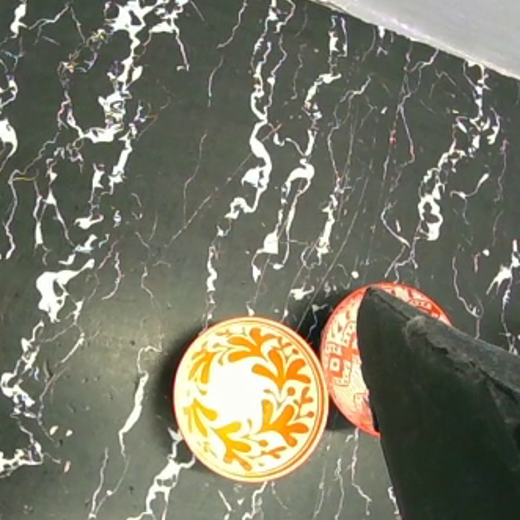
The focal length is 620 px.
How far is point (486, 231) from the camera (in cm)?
57.6
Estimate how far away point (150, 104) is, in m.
0.544
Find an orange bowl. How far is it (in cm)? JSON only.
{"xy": [249, 382], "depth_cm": 48.3}
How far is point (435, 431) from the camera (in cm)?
10.2
